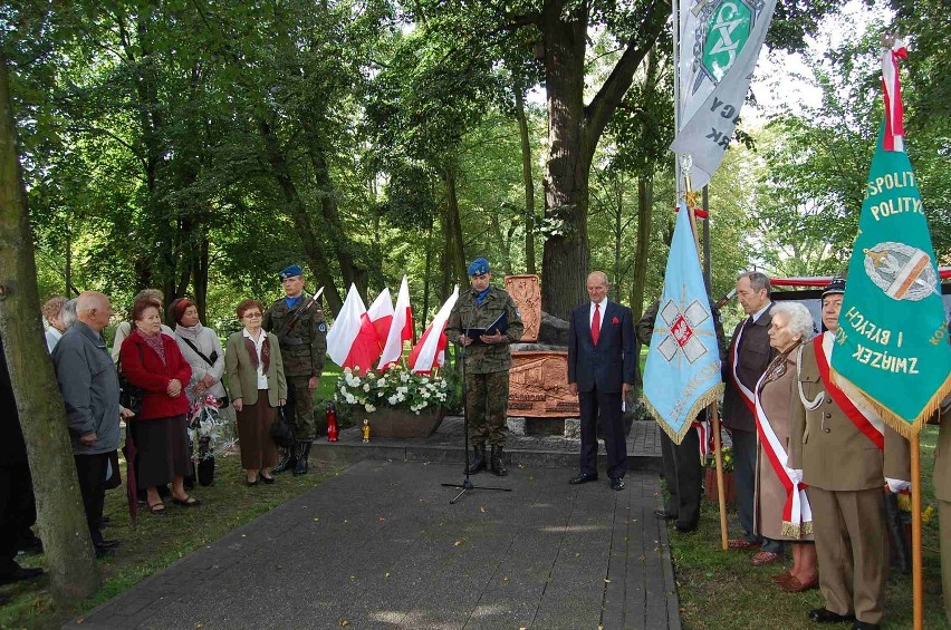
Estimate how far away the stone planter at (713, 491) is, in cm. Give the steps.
Endpoints: (715, 468), (715, 503)
True size ≈ 31.2 cm
Size in the image = 503 − 468 = 35 px
Focal length ≈ 720 px
Depth = focal length × true size / size in the image = 720 × 31.2 / 35 = 641.8 cm
